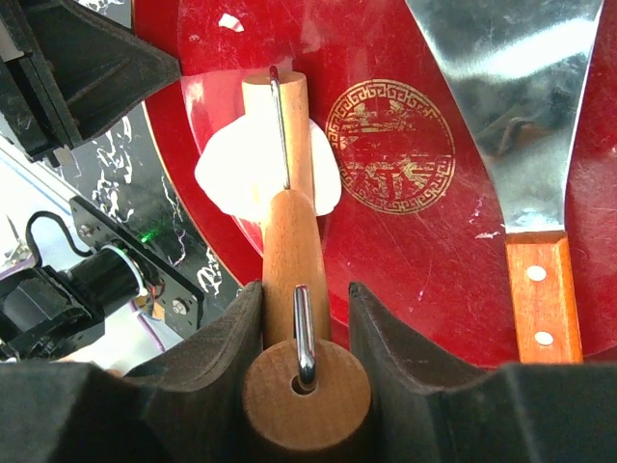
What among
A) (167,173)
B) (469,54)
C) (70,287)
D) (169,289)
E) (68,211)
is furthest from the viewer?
(68,211)

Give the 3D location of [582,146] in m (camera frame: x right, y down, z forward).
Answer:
(0.104, -0.032, 0.155)

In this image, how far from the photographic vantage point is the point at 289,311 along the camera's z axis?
112mm

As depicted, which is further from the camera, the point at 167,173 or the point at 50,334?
the point at 50,334

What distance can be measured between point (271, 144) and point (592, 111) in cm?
12.8

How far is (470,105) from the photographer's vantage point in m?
0.162

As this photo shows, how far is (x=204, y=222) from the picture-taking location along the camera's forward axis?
28.2cm

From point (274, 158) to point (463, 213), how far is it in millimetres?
93

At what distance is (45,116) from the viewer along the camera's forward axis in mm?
188

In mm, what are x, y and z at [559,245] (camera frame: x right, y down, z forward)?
(96, 5, 156)

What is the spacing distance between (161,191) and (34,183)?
0.276 meters

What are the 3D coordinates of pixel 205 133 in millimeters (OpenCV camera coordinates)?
(-67, -64, 274)

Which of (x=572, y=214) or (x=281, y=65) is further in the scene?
(x=281, y=65)

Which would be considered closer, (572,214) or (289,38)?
(572,214)

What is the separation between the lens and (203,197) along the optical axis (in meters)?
0.285

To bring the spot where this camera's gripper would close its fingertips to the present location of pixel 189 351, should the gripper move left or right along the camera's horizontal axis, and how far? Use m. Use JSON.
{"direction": "left", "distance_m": 0.018}

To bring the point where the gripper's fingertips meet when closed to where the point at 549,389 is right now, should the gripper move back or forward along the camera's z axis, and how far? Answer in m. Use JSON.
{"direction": "back", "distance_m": 0.117}

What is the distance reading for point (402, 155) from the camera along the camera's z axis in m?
0.202

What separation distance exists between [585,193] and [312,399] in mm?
146

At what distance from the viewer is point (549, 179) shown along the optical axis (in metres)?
0.158

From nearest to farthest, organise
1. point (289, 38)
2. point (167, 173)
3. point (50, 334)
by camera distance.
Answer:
point (289, 38) < point (167, 173) < point (50, 334)

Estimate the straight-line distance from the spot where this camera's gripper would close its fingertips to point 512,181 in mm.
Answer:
97

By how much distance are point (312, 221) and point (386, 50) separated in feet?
0.272

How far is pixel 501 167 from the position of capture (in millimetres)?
166

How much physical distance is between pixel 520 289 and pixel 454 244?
4.6 cm

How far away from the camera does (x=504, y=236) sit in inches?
7.56

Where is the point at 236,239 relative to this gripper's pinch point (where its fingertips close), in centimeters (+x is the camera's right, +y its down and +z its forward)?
(-4.4, -1.4, 13.6)
